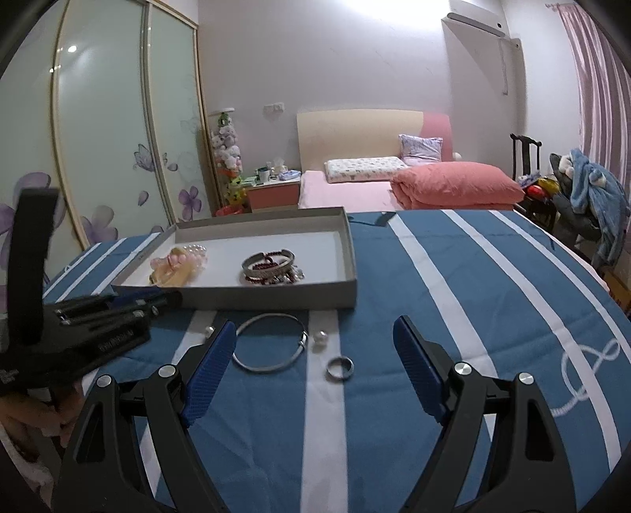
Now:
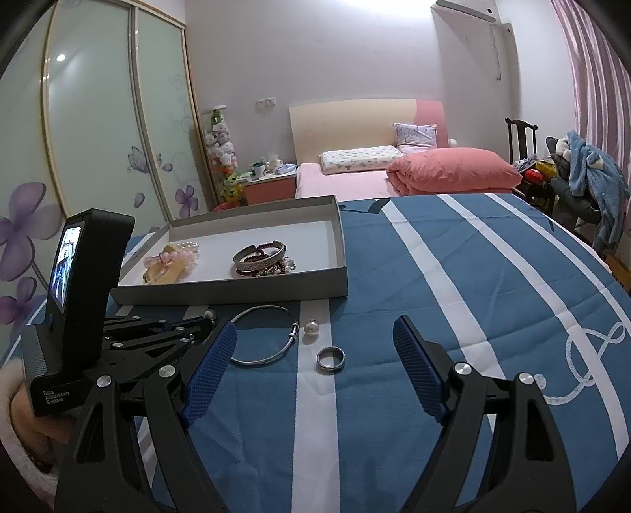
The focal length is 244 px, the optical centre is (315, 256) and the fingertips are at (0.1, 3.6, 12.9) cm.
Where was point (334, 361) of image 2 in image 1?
[343, 370]
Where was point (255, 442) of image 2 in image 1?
[266, 448]
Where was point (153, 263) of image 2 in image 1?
[160, 265]
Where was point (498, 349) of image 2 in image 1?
[498, 362]
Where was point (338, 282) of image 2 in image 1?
[347, 294]
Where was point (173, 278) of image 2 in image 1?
[180, 280]
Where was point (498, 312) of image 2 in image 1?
[499, 328]
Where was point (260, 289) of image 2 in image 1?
[270, 297]
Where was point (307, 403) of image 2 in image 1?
[317, 410]
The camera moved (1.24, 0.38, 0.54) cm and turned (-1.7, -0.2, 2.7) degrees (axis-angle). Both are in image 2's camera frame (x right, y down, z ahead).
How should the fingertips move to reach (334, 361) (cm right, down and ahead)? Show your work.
In image 1: (343, 370)
Lens distortion: too large to triangulate
Estimated depth ≈ 17.4 cm
Right of the camera ≈ 1.5 cm
Down from the camera ≈ 8.1 cm
From the fingertips = (right, down, depth) - fingertips = (1.5, 8.1, 17.4) - (0.1, 3.6, 12.9) = (1.4, 4.5, 4.5) cm
Between the fingers? no
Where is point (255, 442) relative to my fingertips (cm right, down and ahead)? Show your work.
In image 1: (266, 448)
Lens distortion: too large to triangulate
Estimated depth ≈ 12.1 cm
Right of the camera ≈ -3.9 cm
Down from the camera ≈ 12.2 cm
From the fingertips = (right, down, depth) - fingertips = (-3.9, 12.2, 12.1) - (0.1, 3.6, 12.9) = (-4.0, 8.6, -0.8) cm
Between the fingers? no
